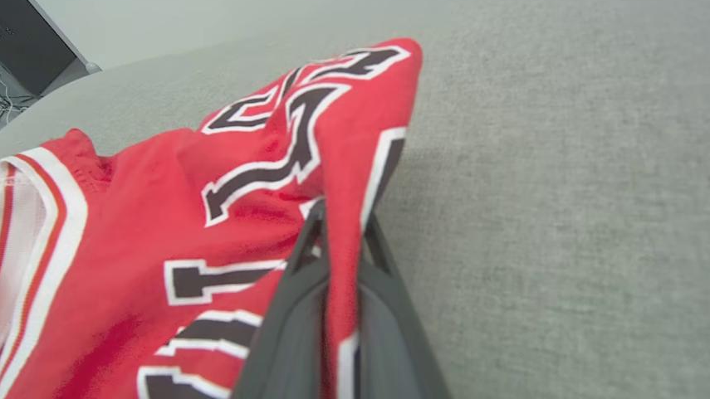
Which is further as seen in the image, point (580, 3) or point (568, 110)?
point (580, 3)

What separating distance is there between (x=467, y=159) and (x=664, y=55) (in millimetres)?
98

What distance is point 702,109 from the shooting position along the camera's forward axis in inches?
5.77

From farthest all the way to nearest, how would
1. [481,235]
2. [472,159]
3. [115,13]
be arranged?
[115,13] → [472,159] → [481,235]

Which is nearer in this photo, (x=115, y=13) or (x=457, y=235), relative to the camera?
(x=457, y=235)

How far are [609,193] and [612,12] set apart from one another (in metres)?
0.132

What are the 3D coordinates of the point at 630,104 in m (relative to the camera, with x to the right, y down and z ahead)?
(0.107, -0.037, 0.158)

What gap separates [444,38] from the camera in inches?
9.52

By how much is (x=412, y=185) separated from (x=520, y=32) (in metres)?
0.122

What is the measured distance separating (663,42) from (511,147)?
0.091 metres

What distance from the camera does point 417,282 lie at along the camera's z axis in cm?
13.6

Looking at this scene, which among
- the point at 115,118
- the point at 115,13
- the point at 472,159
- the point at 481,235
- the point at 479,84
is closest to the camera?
the point at 481,235

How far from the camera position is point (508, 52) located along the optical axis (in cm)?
20.9

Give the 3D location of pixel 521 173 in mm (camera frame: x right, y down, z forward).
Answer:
(62, -10, 152)

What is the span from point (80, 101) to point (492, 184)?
45.4 cm

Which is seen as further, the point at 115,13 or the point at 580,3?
the point at 115,13

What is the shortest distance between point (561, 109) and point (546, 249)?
0.070 meters

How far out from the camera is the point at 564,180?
0.473 feet

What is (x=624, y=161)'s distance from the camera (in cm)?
14.1

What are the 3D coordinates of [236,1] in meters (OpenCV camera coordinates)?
(-0.205, -0.343, 0.683)

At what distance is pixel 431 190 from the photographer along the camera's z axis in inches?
6.31

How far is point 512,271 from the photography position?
128 mm

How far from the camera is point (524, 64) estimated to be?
0.651 ft
